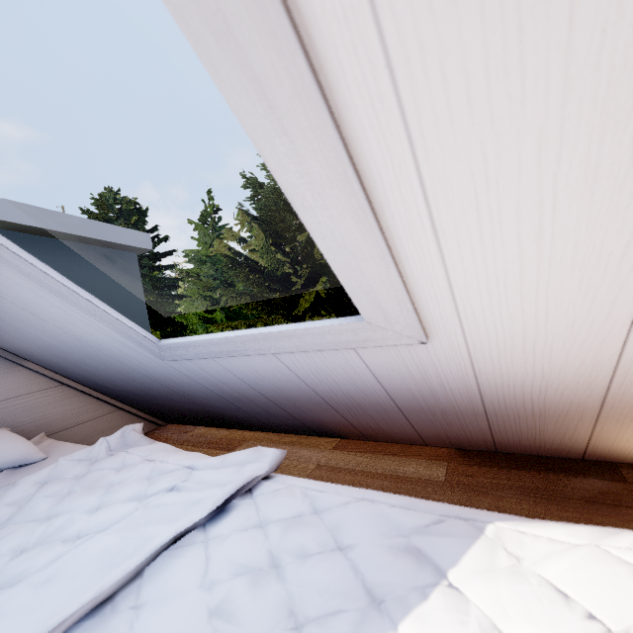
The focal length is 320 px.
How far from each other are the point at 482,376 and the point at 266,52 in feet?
2.30

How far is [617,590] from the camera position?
1.19 ft

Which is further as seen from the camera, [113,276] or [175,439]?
[113,276]

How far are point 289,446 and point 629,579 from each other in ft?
3.91

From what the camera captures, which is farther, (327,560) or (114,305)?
(114,305)

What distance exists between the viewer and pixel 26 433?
1.45m

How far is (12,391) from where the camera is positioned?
1426 mm

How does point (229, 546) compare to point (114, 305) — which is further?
point (114, 305)

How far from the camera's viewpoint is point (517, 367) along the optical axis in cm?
65

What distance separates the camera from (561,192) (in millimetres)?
349

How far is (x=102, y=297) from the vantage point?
1.80m

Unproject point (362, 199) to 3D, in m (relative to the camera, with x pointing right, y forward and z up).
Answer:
(0.06, 0.39, 0.15)

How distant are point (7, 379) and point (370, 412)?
160 cm

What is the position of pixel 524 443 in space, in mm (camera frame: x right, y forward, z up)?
(652, 991, -398)

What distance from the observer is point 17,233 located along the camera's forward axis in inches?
59.2

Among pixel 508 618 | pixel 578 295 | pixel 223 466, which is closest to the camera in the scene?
pixel 508 618

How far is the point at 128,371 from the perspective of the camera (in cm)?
126

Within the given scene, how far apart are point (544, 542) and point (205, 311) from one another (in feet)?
113

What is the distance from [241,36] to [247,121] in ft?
0.24

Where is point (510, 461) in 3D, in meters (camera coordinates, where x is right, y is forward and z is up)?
(0.65, 1.05, -0.48)

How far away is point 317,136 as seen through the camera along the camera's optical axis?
34cm

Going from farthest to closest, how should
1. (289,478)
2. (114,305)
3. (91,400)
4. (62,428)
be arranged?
(114,305), (91,400), (62,428), (289,478)

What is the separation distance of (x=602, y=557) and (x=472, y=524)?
0.15 meters
